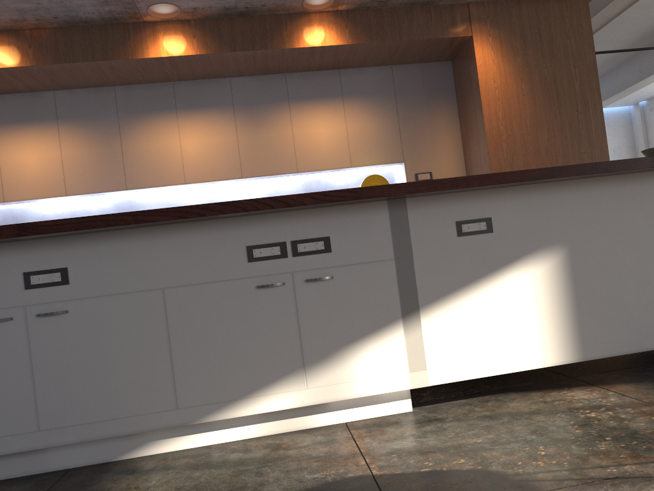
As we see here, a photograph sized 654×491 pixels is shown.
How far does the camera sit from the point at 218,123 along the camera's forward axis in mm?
4927

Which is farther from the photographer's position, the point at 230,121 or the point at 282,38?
the point at 230,121

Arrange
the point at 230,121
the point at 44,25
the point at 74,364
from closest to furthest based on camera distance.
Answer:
the point at 74,364, the point at 44,25, the point at 230,121

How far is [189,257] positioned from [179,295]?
16 centimetres

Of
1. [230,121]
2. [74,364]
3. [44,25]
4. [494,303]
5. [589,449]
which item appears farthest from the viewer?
[230,121]

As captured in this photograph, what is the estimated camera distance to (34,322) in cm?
218

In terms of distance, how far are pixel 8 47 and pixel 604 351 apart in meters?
4.49

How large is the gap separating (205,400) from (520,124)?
11.8 ft

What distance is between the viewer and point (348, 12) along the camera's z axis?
457 cm

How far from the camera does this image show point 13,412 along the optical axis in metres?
2.16

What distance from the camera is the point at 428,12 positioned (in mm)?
4669

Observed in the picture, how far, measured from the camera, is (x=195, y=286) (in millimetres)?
2270

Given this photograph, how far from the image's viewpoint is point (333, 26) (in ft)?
14.9

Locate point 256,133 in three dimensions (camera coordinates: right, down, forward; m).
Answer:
(-0.83, -1.09, 4.97)

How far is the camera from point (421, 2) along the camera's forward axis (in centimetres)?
461

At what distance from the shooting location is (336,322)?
7.69ft

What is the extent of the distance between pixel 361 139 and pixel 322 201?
3.00m

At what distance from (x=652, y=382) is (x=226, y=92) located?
4001mm

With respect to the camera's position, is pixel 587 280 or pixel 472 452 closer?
pixel 472 452

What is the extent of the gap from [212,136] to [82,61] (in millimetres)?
1135

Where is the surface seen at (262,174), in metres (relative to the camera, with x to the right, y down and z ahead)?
(-0.78, -0.73, 4.97)

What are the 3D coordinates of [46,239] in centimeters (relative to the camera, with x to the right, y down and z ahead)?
(-118, -7, 220)

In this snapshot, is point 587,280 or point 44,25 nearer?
point 587,280
